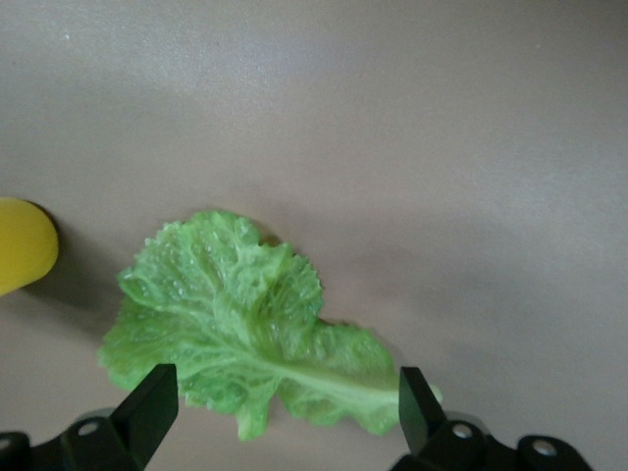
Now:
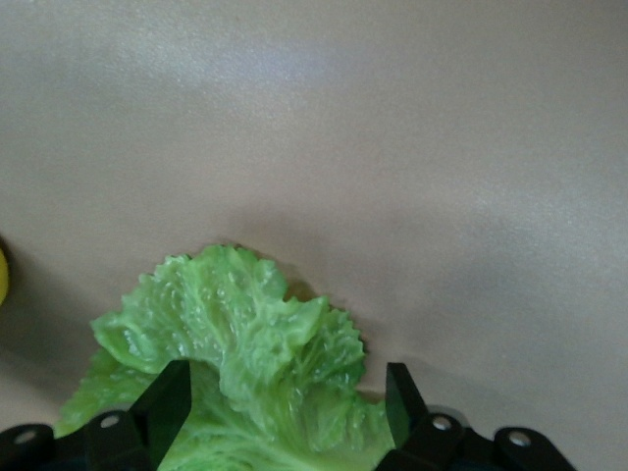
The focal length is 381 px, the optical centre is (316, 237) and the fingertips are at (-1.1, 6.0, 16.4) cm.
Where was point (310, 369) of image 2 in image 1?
[281, 303]
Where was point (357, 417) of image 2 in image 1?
[320, 336]
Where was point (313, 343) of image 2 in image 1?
[282, 282]
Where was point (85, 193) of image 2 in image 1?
[112, 178]
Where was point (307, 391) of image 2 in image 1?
[280, 317]
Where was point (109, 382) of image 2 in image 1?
[137, 319]
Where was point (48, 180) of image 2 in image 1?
[84, 169]
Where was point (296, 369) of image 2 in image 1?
[271, 302]
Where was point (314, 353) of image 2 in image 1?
[284, 290]
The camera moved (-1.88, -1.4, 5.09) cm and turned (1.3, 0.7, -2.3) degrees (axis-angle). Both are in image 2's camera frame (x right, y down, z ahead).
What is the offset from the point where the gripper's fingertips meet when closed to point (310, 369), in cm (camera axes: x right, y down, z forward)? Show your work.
Match in image 1: (281, 303)
Lens distortion: small
With the camera's turn undone = (281, 303) rotated by (-1.3, -0.7, 2.3) degrees = (273, 310)
Shift in y = 310 - 369 = -59 px
Pixels from centre = 310 - 237 = 73 px
Depth = (focal length · move down - pixels from centre · move ahead) / shift = (381 · (-1.4) - 73 · 5.09) / (-59) = (-533.4 - 371.57) / (-59) = -904.97 / (-59) = 15.3 cm
Right of the camera = (x - centre x) · depth / focal length = (310 - 316) · 15.3 / 381 = -0.2 cm
Down from the camera = (y - centre y) · depth / focal length = (369 - 237) · 15.3 / 381 = 5.3 cm
From the fingertips = (right, down, depth) - fingertips = (-0.2, 5.3, 15.3) - (-1.1, 6.0, 16.4) = (0.9, -0.7, -1.1) cm
Between the fingers? yes
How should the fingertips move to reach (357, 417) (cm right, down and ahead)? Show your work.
Match in image 1: (320, 336)
Lens distortion: small
With the camera's turn undone = (320, 336) rotated by (-1.3, -0.7, 2.3) degrees = (311, 345)
Shift in y = 345 - 417 = -72 px
Pixels from centre = 345 - 237 = 108 px
Depth = (focal length · move down - pixels from centre · move ahead) / shift = (381 · (-1.4) - 108 · 5.09) / (-72) = (-533.4 - 549.72) / (-72) = -1083.12 / (-72) = 15.0 cm
Right of the camera = (x - centre x) · depth / focal length = (357 - 316) · 15.0 / 381 = 1.6 cm
Down from the camera = (y - centre y) · depth / focal length = (417 - 237) · 15.0 / 381 = 7.1 cm
From the fingertips = (right, down, depth) - fingertips = (1.6, 7.1, 15.0) - (-1.1, 6.0, 16.4) = (2.7, 1.1, -1.4) cm
Between the fingers? maybe
